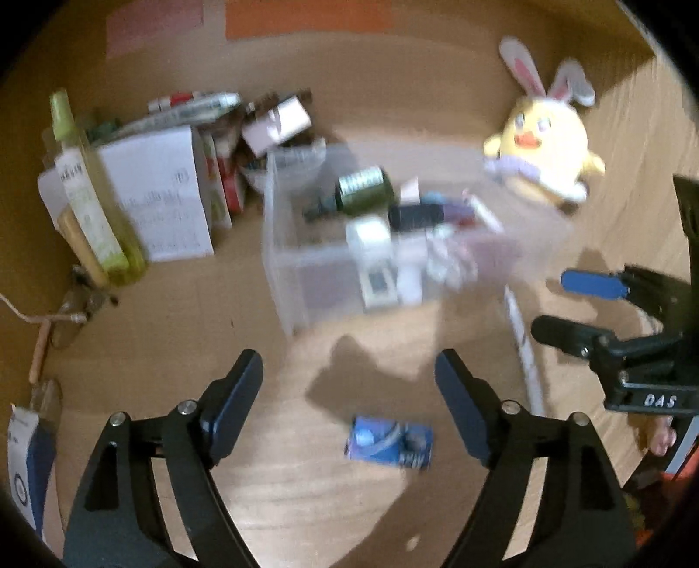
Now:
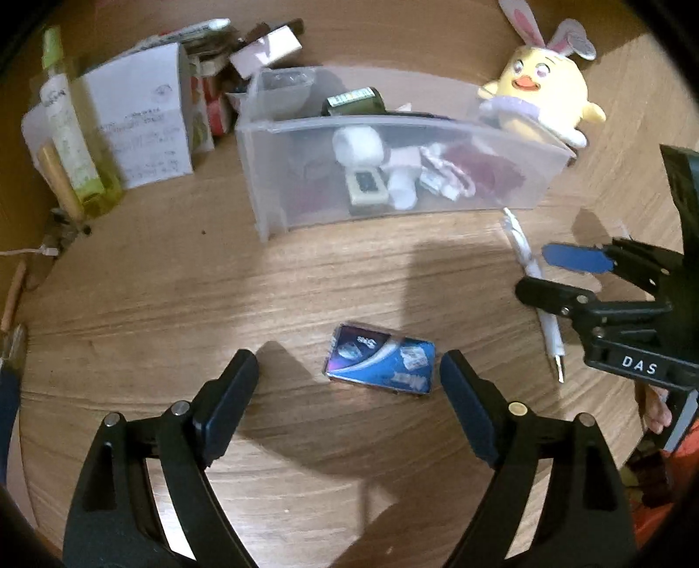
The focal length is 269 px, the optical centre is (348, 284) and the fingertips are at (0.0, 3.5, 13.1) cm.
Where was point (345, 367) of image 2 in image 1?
[362, 447]
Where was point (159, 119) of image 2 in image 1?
[178, 202]
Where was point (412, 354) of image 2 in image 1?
[416, 437]
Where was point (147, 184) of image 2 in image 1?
[170, 260]
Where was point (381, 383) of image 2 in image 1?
[391, 461]
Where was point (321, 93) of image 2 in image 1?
[332, 169]
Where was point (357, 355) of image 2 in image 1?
[372, 438]
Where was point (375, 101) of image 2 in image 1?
[384, 187]
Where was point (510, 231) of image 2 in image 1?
[510, 309]
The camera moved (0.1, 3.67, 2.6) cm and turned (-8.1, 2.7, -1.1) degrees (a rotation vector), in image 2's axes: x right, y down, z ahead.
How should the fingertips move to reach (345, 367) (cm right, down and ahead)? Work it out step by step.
Same point in image 1: (362, 447)
Lens distortion: too large to triangulate
Depth by eye ≈ 11.7 cm
Right of the camera = (x - centre x) × depth / focal length = (345 - 348) × 11.7 / 269 = -0.1 cm
Down from the camera = (y - centre y) × depth / focal length = (367 - 284) × 11.7 / 269 = 3.6 cm
From the fingertips = (right, down, depth) - fingertips = (-0.1, 3.6, 11.7) - (0.0, 3.5, 13.1) = (-0.1, 0.1, -1.4) cm
Between the fingers? yes
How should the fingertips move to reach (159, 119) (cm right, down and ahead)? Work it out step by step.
Same point in image 1: (178, 202)
Lens distortion: too large to triangulate
Depth by eye ≈ 15.8 cm
Right of the camera ≈ -16.6 cm
Down from the camera ≈ -14.4 cm
From the fingertips = (right, down, depth) - fingertips = (-16.6, -14.4, 15.8) - (0.0, 3.5, 13.1) = (-16.6, -17.9, 2.7) cm
Between the fingers? no
